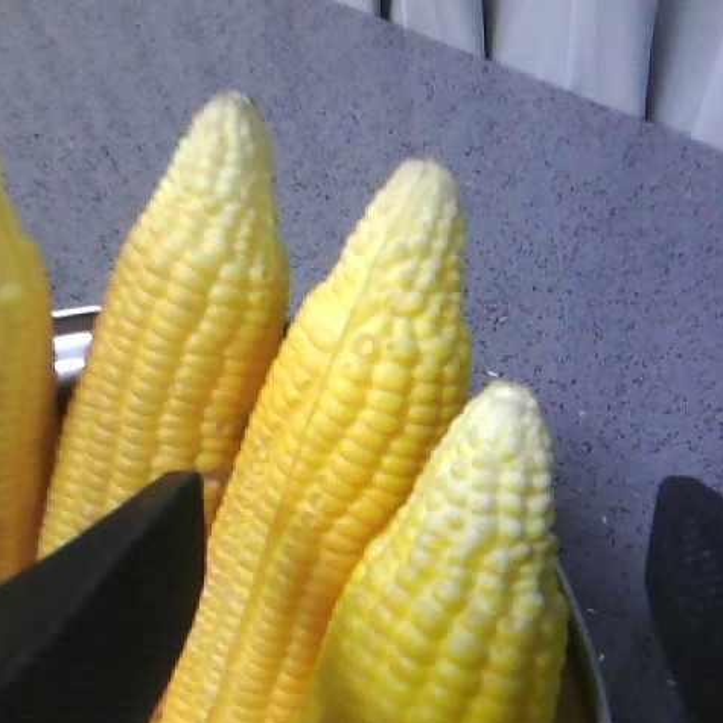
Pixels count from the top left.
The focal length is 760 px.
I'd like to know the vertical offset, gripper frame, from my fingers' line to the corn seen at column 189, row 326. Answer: 1.6 centimeters up
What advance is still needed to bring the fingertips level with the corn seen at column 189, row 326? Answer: 5.3 centimeters
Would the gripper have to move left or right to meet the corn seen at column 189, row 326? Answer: left
